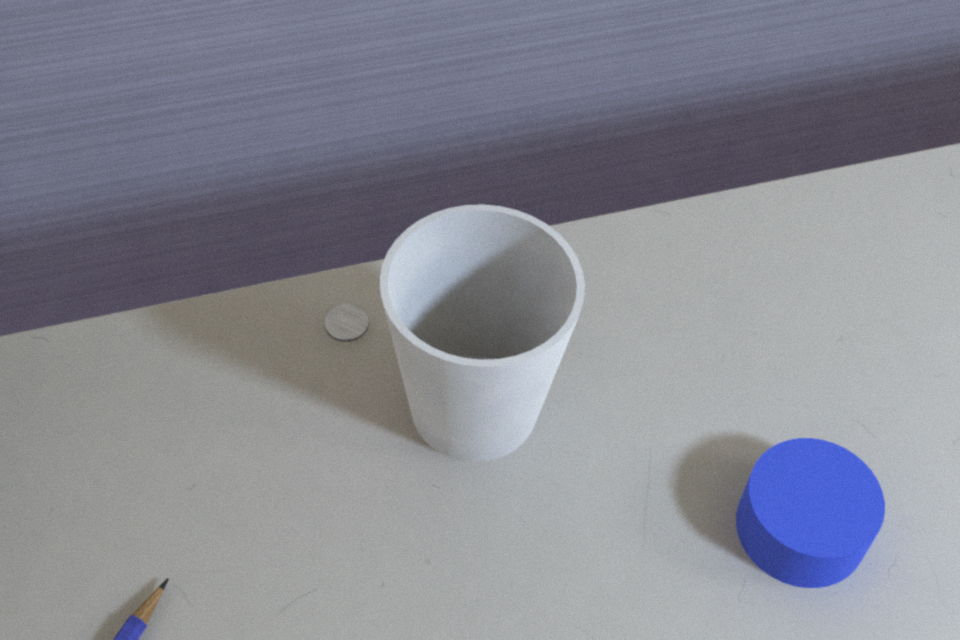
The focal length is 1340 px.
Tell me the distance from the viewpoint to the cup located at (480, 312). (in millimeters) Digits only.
562
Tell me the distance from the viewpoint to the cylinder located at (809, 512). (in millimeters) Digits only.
516
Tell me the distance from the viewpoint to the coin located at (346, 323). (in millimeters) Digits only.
591
